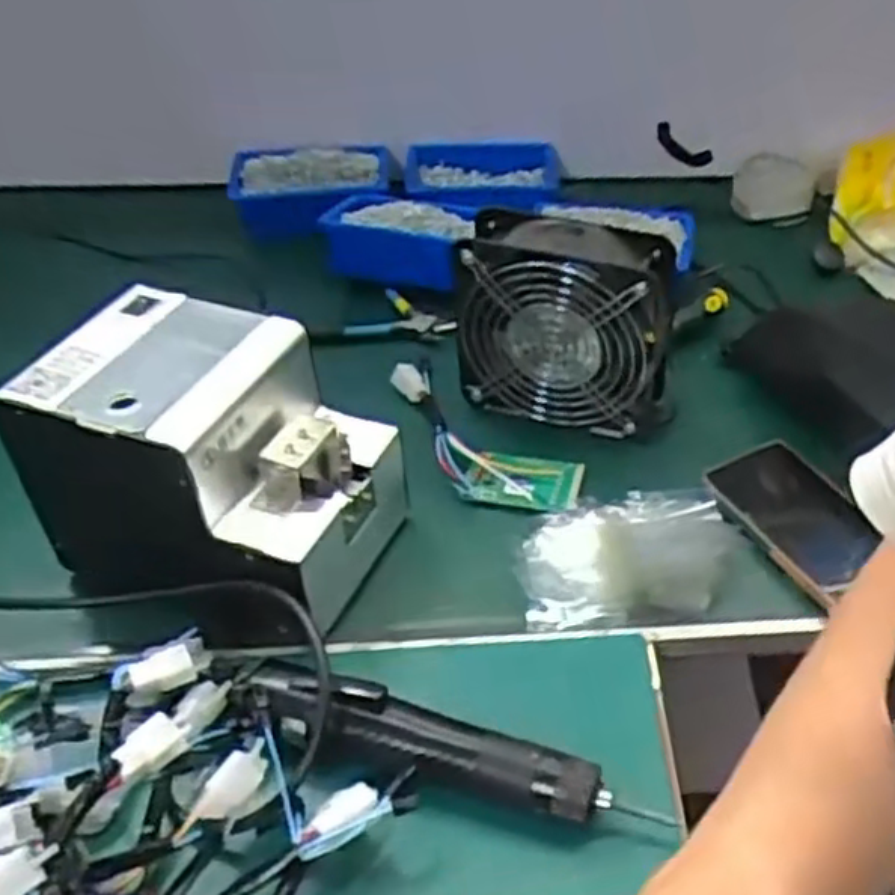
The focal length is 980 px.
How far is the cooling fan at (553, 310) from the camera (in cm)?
70.6
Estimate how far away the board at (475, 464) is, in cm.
71.1
